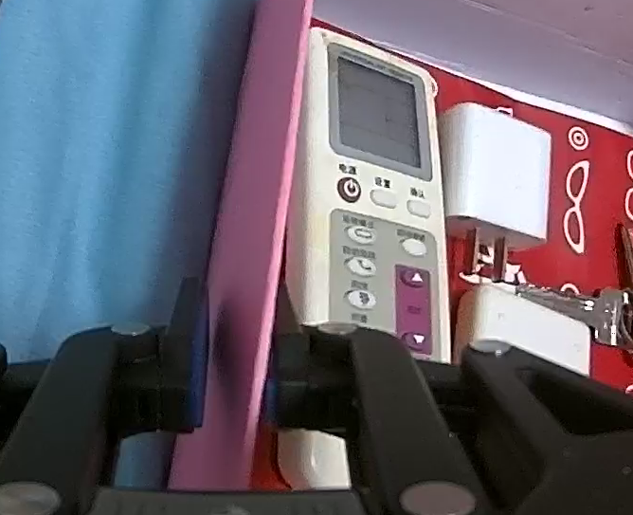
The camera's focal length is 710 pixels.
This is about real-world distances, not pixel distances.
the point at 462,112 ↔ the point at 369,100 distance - 4.5 cm
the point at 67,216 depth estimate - 22.8 cm
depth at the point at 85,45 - 24.9 cm
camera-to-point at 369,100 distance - 23.0 cm
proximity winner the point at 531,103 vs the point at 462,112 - the point at 462,112
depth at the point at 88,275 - 22.6 cm
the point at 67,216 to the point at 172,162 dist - 4.4 cm
